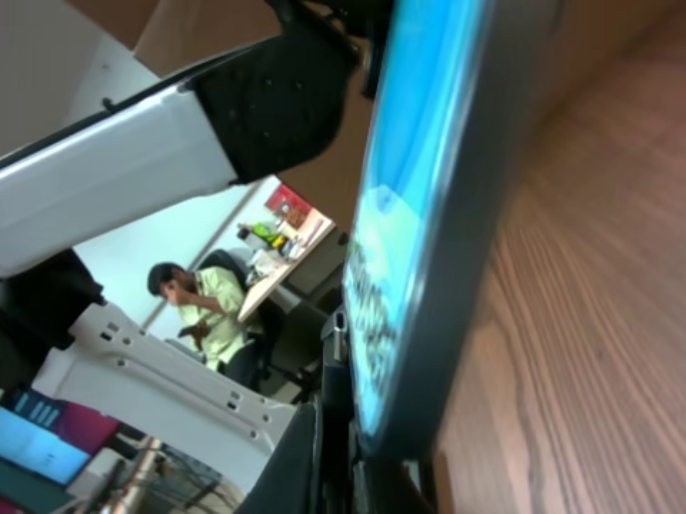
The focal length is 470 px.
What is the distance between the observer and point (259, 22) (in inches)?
28.02

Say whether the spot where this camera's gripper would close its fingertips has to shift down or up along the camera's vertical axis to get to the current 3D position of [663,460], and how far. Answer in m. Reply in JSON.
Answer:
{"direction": "down", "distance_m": 0.102}

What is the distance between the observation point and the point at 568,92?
2.349ft

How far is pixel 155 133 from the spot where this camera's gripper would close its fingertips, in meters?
0.189

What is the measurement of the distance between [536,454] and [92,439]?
1.440 m

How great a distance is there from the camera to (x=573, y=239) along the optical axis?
20.48 inches

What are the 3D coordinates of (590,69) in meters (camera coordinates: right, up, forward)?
(0.377, 0.285, 0.701)

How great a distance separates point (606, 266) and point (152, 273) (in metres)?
2.484

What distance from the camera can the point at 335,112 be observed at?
0.713 ft

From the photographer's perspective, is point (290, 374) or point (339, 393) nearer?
point (339, 393)

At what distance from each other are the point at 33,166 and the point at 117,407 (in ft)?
0.590

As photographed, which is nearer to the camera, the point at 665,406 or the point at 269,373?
the point at 665,406

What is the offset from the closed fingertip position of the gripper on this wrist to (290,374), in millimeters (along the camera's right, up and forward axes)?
(-264, -565, 2263)

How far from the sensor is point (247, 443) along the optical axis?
0.346 m

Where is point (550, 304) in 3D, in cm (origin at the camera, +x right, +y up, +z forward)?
(21.9, -5.0, 48.8)

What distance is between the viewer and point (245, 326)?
2.435 m

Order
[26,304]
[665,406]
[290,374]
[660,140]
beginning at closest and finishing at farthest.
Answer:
1. [26,304]
2. [665,406]
3. [660,140]
4. [290,374]

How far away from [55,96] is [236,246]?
1.113m

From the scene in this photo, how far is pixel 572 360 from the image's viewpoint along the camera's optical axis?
0.422 meters

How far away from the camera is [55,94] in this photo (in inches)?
85.20

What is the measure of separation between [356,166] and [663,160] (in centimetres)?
43.8

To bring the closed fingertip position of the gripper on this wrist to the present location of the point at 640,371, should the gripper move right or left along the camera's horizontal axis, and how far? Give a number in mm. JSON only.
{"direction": "right", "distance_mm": 234}

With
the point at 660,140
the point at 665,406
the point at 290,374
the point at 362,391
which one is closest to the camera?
the point at 362,391

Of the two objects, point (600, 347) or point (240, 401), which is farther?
point (600, 347)

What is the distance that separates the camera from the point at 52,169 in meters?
0.243

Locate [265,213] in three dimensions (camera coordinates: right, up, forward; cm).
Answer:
(-39.6, 22.2, 236.0)
